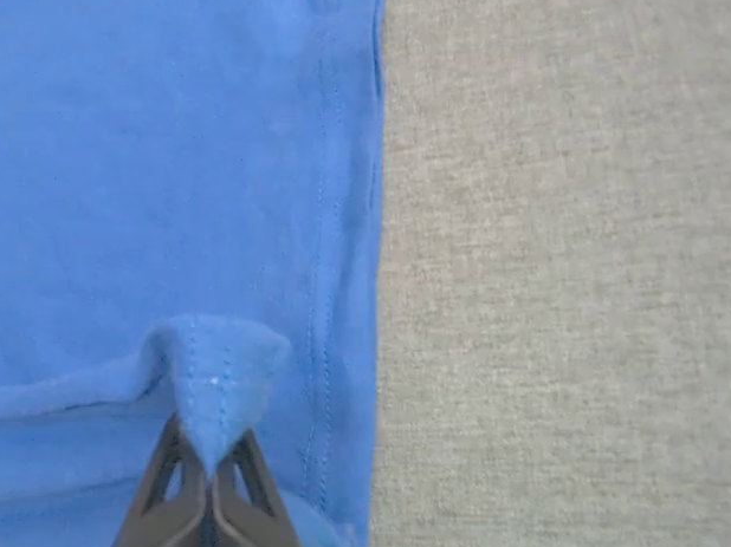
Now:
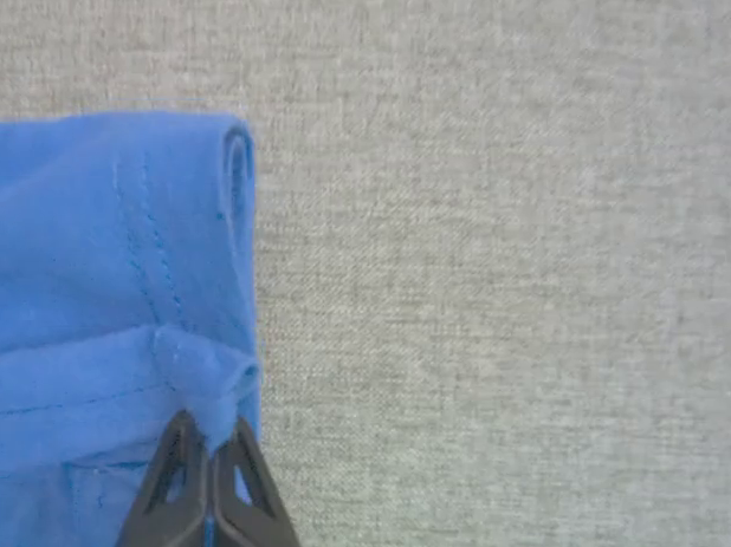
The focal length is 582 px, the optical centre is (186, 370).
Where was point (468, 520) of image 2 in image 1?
out of view
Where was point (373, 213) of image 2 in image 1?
[604, 230]
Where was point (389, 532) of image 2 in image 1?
[669, 484]
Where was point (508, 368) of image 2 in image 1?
out of view
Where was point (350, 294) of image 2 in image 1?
[595, 292]
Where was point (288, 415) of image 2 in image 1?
[555, 391]
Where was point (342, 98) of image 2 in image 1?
[562, 155]
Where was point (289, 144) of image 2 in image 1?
[523, 193]
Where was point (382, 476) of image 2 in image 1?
[653, 435]
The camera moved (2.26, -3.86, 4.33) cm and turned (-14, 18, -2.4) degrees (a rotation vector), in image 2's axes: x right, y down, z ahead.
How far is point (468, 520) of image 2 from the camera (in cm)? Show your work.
In image 1: out of view, so can't triangulate
Depth by eye ≈ 11.5 cm
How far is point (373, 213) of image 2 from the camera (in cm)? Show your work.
In image 1: (604, 230)
Lens distortion: small
Without the rotation = (604, 230) rotated by (14, -18, 2.4) degrees = (400, 116)
Disparity in y = 116 - 213 = -97 px
Pixels from centre = 116 - 370 = -254 px
Depth = (focal length · move down - pixels from centre · move ahead) / disparity = (582 · (-3.86) - (-254) · 4.33) / (-97) = (-2246.52 - (-1099.82)) / (-97) = -1146.7 / (-97) = 11.8 cm
